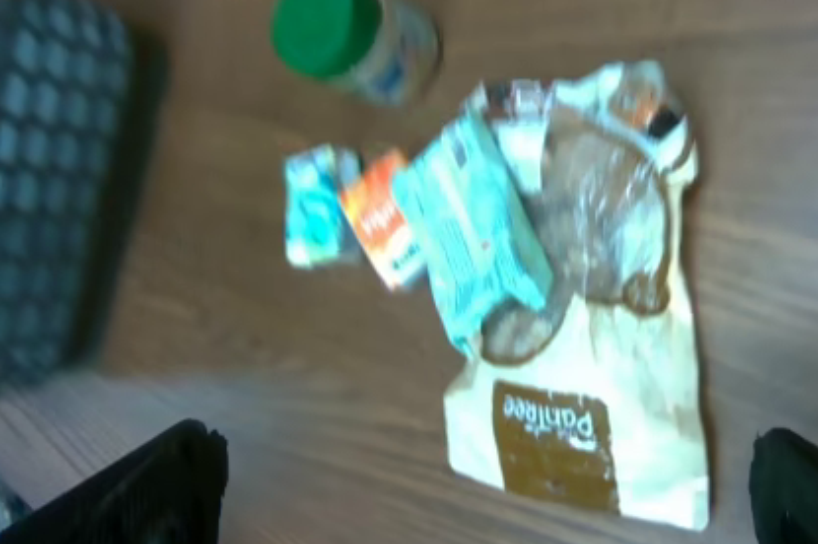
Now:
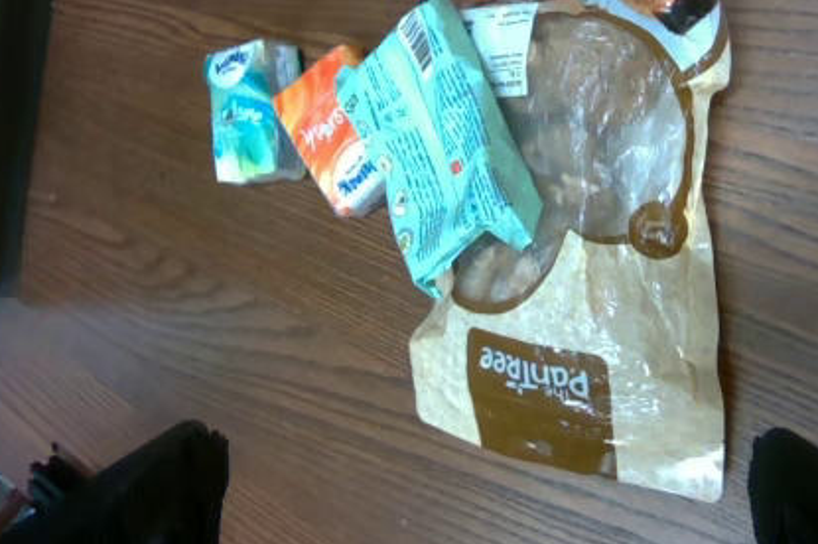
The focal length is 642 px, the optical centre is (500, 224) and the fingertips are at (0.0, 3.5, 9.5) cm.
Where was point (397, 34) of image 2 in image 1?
[441, 144]
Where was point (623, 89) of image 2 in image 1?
[615, 184]
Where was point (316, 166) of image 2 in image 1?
[372, 248]
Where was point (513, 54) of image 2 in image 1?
[530, 158]
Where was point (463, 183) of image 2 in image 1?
[491, 257]
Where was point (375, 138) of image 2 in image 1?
[420, 225]
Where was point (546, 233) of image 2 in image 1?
[557, 298]
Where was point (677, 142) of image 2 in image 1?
[657, 225]
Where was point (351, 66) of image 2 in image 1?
[403, 168]
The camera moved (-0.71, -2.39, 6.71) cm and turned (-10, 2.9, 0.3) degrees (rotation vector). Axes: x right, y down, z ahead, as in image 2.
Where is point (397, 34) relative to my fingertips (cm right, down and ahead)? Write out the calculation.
Same point in image 1: (441, 144)
Lens distortion: small
Corrected for the turn = (441, 144) rotated by (10, -2.9, -0.3) degrees = (404, 26)
Shift in y = 26 - 34 = -8 px, too small to triangulate
Depth by eye: about 28.1 cm
Right of the camera = (x - centre x) * depth / focal length = (397 - 500) * 28.1 / 642 = -4.5 cm
Down from the camera = (y - centre y) * depth / focal length = (34 - 224) * 28.1 / 642 = -8.3 cm
From the fingertips = (right, down, depth) - fingertips = (-4.5, -8.3, 28.1) - (0.0, 3.5, 9.5) = (-4.5, -11.8, 18.6) cm
Between the fingers? no
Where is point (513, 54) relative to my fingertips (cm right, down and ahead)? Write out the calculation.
Same point in image 1: (530, 158)
Lens distortion: small
Corrected for the turn = (530, 158) rotated by (10, -2.9, -0.3) degrees = (497, 42)
Shift in x = 497 - 513 = -16 px
Pixels from centre = 497 - 500 = -3 px
Depth = (focal length * move right - pixels from centre * move ahead) / shift = (642 * (-0.71) - (-3) * 6.71) / (-16) = (-455.82 - (-20.13)) / (-16) = -435.69 / (-16) = 27.2 cm
Right of the camera = (x - centre x) * depth / focal length = (513 - 500) * 27.2 / 642 = 0.6 cm
Down from the camera = (y - centre y) * depth / focal length = (54 - 224) * 27.2 / 642 = -7.2 cm
From the fingertips = (right, down, depth) - fingertips = (0.6, -7.2, 27.2) - (0.0, 3.5, 9.5) = (0.6, -10.7, 17.7) cm
Between the fingers? no
